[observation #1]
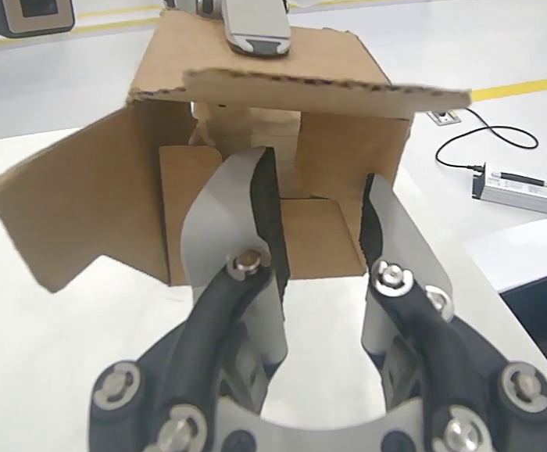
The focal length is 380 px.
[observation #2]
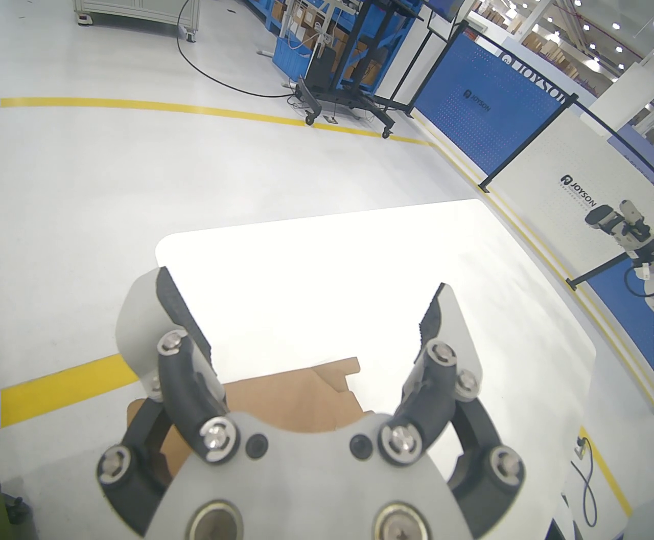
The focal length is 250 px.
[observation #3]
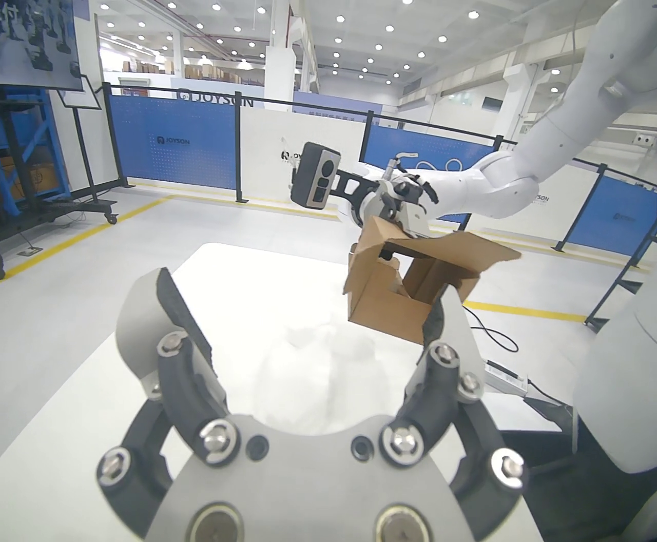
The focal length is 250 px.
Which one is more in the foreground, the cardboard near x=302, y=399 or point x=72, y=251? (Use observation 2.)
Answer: cardboard near x=302, y=399
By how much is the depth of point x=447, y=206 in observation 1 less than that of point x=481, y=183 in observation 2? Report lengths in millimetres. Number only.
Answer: 1658
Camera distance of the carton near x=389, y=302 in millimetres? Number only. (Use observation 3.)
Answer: 202
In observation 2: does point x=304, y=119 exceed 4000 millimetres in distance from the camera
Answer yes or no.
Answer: No
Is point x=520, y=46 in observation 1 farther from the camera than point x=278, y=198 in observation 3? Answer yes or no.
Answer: No
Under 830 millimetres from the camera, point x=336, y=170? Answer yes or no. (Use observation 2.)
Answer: No
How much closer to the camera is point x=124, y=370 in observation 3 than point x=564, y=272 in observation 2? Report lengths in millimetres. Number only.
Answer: 2114
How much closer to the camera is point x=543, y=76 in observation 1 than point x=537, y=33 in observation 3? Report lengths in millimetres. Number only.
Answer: 1602
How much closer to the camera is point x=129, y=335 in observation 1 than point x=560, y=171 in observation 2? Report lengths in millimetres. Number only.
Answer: 1939
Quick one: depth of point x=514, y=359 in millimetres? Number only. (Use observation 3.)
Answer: 1347
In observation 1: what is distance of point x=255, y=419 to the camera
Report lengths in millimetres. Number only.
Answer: 68
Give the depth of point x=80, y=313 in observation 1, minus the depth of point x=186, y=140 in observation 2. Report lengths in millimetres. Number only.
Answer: -960
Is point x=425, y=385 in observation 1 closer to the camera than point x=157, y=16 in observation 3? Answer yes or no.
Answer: Yes
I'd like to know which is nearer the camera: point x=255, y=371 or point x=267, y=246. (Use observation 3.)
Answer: point x=255, y=371
